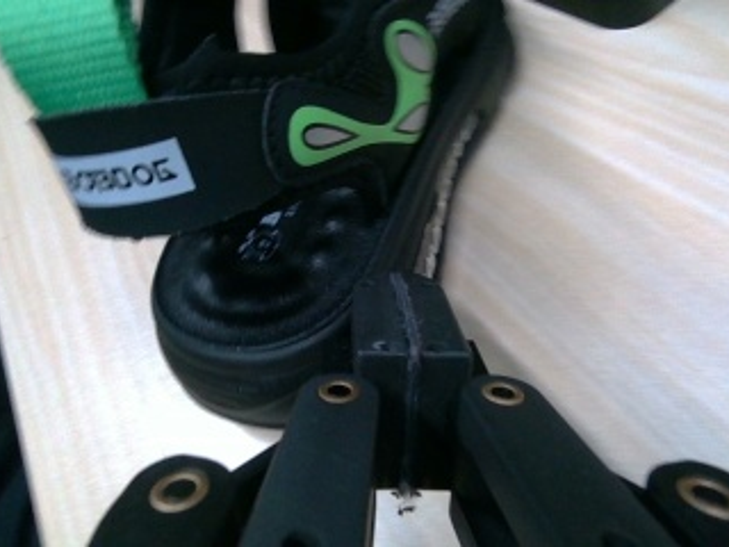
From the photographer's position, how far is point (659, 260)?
13.0cm

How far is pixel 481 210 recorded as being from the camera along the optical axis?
15.0 cm

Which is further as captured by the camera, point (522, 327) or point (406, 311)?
point (522, 327)

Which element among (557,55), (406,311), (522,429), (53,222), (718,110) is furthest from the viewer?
(53,222)

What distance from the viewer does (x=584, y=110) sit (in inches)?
6.30

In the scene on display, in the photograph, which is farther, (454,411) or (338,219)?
(338,219)

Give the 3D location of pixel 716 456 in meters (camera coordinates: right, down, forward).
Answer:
(0.074, 0.039, 0.107)

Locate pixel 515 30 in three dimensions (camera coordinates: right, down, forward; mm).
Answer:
(56, -90, 186)

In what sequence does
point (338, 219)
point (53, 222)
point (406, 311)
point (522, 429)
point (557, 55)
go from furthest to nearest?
point (53, 222) > point (557, 55) > point (338, 219) > point (406, 311) > point (522, 429)

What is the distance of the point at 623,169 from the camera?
14.6 cm

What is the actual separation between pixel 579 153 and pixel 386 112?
0.220 feet

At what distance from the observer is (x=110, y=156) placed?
0.294ft

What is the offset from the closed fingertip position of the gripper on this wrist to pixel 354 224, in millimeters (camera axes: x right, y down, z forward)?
(-6, -18, 6)

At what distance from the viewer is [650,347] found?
12.0cm

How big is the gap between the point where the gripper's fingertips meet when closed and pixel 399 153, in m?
0.038

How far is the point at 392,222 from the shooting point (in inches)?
4.63

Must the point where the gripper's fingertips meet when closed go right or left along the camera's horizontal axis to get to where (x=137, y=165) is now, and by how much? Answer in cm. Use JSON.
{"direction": "left", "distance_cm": 4.6}

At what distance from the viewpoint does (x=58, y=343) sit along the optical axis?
0.536ft

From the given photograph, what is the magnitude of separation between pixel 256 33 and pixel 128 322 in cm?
14.5

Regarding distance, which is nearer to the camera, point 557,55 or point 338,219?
point 338,219

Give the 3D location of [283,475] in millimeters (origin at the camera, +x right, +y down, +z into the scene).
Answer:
(-9, 22, 54)

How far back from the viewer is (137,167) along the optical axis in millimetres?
91

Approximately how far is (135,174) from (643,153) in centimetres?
13.7

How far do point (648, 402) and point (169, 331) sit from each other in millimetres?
118

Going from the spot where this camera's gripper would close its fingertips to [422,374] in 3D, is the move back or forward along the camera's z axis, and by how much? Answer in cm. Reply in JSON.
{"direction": "back", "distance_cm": 3.9}

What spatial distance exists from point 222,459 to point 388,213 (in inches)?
2.87

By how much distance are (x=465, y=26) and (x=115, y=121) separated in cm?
10.8
